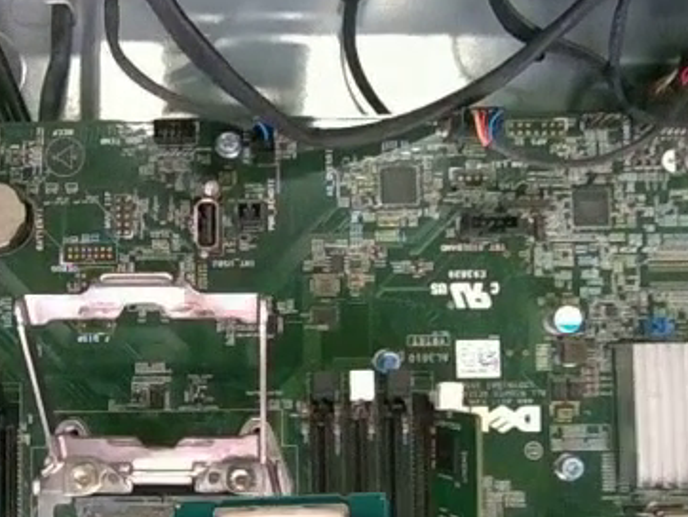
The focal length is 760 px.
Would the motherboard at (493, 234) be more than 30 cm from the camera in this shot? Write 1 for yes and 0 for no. 0
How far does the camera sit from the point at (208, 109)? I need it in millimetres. Around 241 mm.
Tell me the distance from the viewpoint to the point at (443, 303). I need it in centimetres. 23.3 cm from the camera.
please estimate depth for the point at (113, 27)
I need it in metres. I'd estimate 0.238 m.
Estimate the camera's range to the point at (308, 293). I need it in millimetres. Maybe 229 mm.
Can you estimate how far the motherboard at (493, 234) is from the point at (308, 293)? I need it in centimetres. About 5.8 cm apart.
